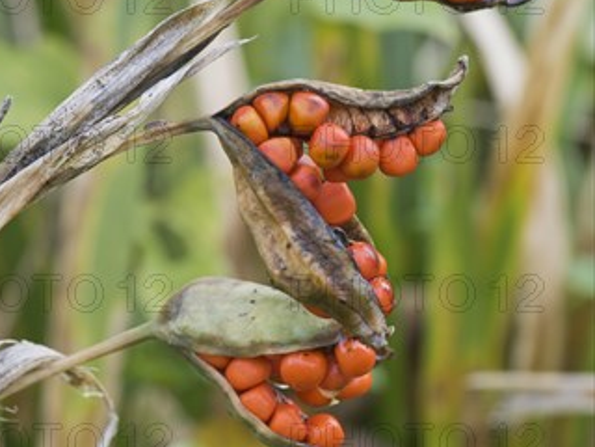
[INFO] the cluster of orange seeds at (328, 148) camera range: 18.0 in
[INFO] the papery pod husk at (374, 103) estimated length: 1.8 in
